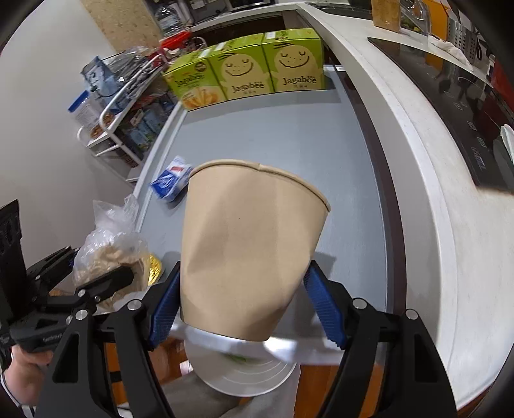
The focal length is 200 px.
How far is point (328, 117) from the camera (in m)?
0.272
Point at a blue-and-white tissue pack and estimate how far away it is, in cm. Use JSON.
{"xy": [173, 179], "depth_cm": 26.8}
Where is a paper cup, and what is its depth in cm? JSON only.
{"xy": [254, 221], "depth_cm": 9.6}
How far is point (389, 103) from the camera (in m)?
0.107
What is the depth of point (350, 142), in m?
0.242
